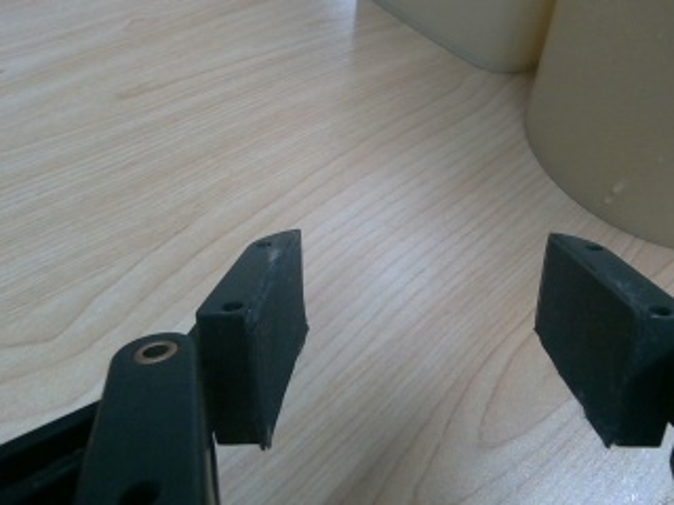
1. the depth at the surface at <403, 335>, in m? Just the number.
0.158
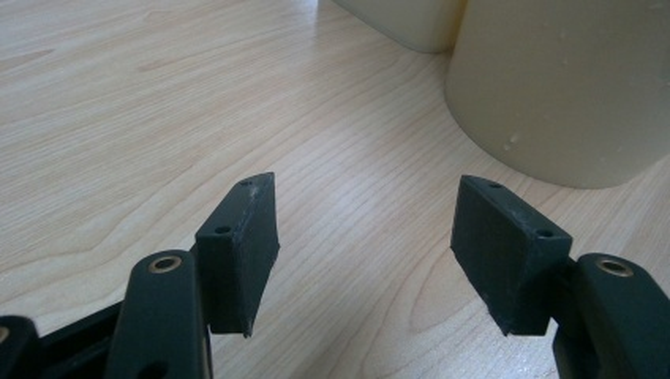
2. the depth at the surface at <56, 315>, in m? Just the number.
0.134
